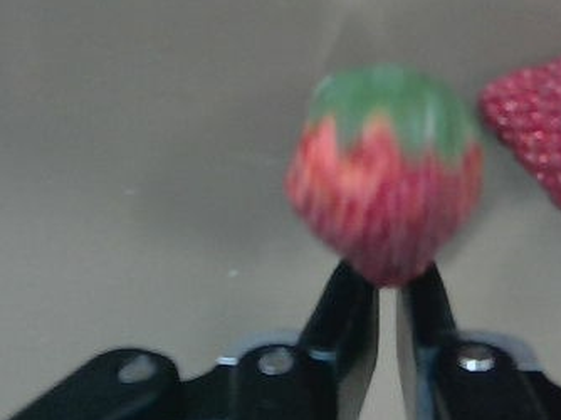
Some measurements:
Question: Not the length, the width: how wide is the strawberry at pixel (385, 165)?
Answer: My estimate is 32 millimetres.

